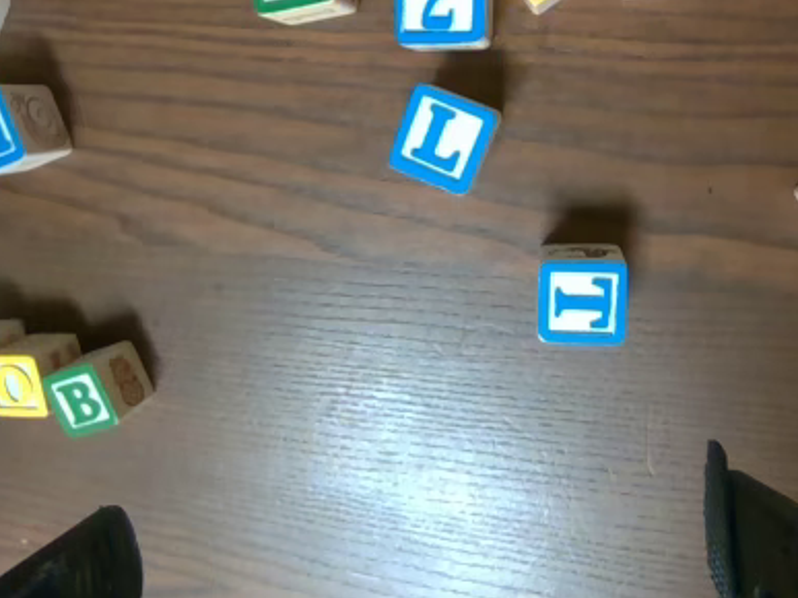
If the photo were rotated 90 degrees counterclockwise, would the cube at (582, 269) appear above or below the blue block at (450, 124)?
Above

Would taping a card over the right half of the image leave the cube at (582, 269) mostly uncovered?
No

